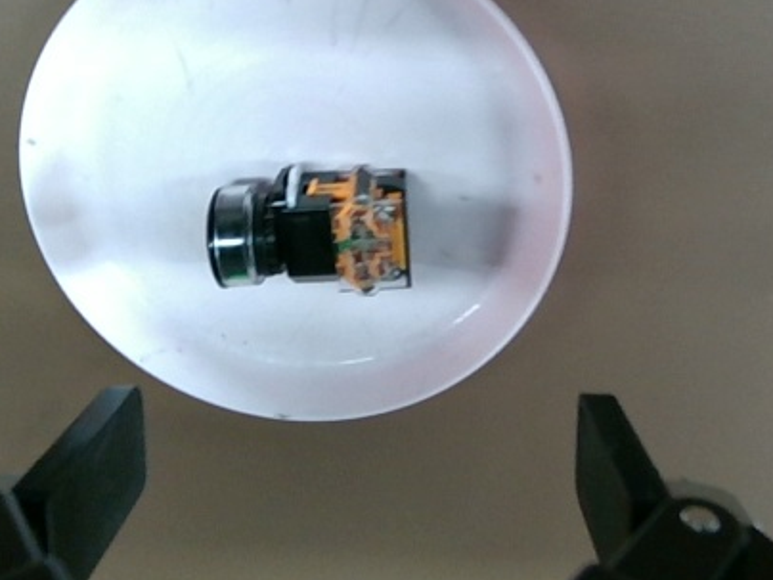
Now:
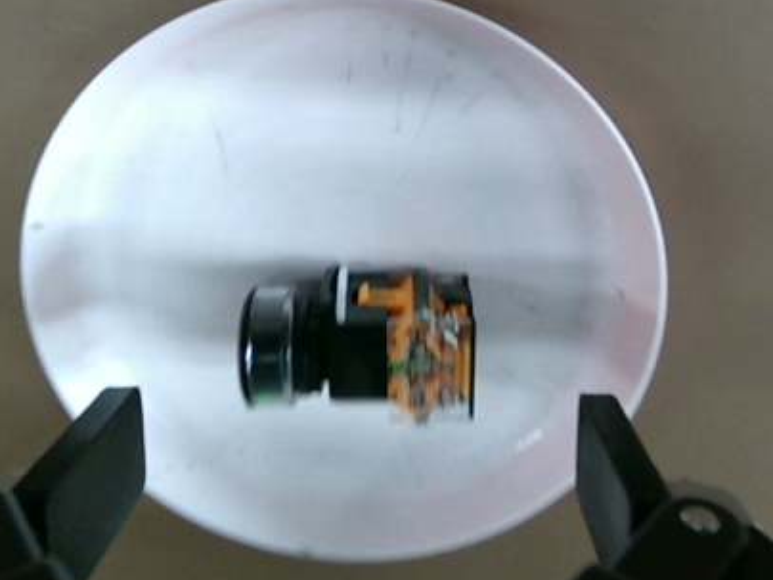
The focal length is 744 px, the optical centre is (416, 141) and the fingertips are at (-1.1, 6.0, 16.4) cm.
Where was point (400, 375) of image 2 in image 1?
[346, 252]
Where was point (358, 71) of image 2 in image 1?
out of view
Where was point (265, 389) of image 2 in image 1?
[232, 271]
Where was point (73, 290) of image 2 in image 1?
[68, 199]
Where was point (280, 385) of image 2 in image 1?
[245, 267]
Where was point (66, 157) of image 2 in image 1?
[51, 84]
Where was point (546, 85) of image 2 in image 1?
[457, 0]
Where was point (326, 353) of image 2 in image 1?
[282, 239]
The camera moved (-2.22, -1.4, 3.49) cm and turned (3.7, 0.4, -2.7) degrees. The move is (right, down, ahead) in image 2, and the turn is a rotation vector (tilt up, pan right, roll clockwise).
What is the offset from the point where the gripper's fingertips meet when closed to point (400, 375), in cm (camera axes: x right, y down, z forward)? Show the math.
In image 1: (346, 252)
Lens distortion: small
Without the rotation = (346, 252) rotated by (-3.7, -0.4, 2.7) degrees = (334, 298)
Disparity in y = 298 - 375 = -77 px
Pixels from centre = 298 - 141 = 157 px
Depth = (focal length * move down - pixels from centre * move ahead) / disparity = (744 * (-1.4) - 157 * 3.49) / (-77) = (-1041.6 - 547.93) / (-77) = -1589.53 / (-77) = 20.6 cm
Right of the camera = (x - centre x) * depth / focal length = (400 - 416) * 20.6 / 744 = -0.4 cm
Down from the camera = (y - centre y) * depth / focal length = (375 - 141) * 20.6 / 744 = 6.5 cm
Offset = (right, down, depth) - fingertips = (-0.4, 6.5, 20.6) - (-1.1, 6.0, 16.4) = (0.7, 0.5, 4.2) cm
Is that point where the fingertips would close? no
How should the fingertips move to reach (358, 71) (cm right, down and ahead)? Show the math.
In image 1: out of view, so can't triangulate
Depth ~ 20.8 cm
Right of the camera = (x - centre x) * depth / focal length = (358 - 416) * 20.8 / 744 = -1.6 cm
Down from the camera = (y - centre y) * depth / focal length = (71 - 141) * 20.8 / 744 = -2.0 cm
Offset = (right, down, depth) - fingertips = (-1.6, -2.0, 20.8) - (-1.1, 6.0, 16.4) = (-0.5, -8.0, 4.4) cm
Is that point where the fingertips would close? no
